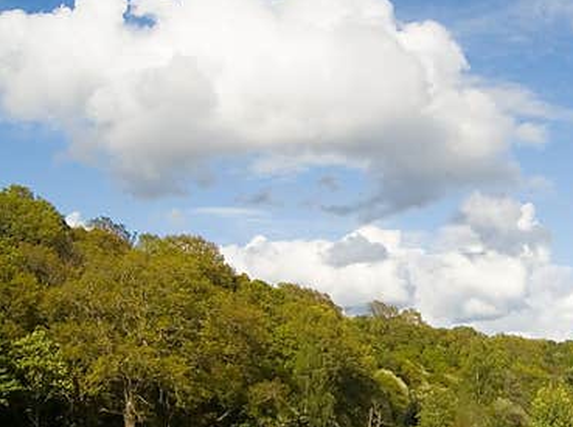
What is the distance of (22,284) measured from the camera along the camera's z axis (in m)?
69.7

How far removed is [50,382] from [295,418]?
23.9m

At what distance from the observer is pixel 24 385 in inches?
2445

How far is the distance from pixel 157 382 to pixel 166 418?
1019 cm

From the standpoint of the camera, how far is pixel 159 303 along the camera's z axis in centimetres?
6914

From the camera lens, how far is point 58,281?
77145mm

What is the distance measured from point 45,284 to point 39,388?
15.1m

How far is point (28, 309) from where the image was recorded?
2732 inches

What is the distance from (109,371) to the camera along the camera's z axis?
63597mm

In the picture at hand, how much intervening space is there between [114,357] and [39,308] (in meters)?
7.75

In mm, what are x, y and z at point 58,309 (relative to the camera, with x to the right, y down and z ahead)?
(-15716, 6860, 69005)

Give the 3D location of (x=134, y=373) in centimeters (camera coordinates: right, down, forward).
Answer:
(-1000, 1081, 6501)

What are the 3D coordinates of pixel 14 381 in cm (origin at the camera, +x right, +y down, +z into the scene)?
(-1623, 1029, 5997)

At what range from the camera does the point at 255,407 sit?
3077 inches

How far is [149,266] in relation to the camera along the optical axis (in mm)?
72590

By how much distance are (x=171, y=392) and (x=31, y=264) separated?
1527cm

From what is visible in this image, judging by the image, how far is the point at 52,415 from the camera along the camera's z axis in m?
69.5
